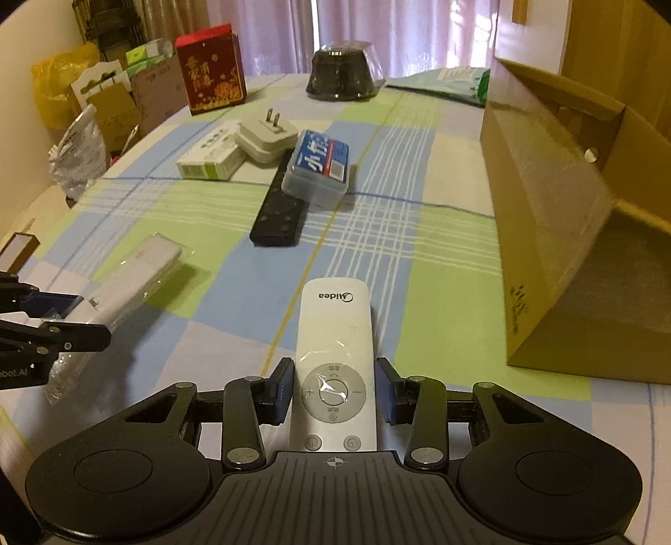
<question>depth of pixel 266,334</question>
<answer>About 8.0 inches from the camera.</answer>
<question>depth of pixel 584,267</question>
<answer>About 4.0 inches from the camera.</answer>
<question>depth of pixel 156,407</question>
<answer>About 2.8 inches from the camera.</answer>
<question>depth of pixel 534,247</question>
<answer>About 6.2 inches from the camera.</answer>
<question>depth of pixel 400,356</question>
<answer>About 7.4 inches from the camera.</answer>
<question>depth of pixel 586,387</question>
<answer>About 6.2 inches from the camera.</answer>
